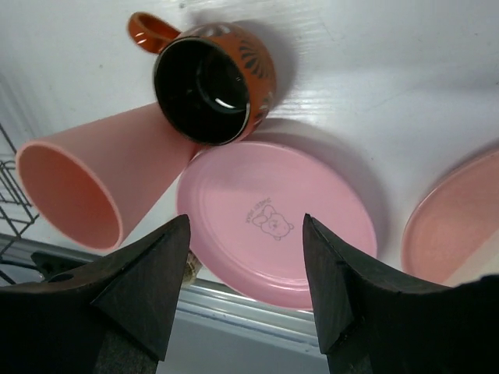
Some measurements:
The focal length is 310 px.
Question for the scene: gripper goes 20 centimeters ahead in its facing direction — is the pink plate at x=246, y=194 still beyond it? Return a boolean. -> False
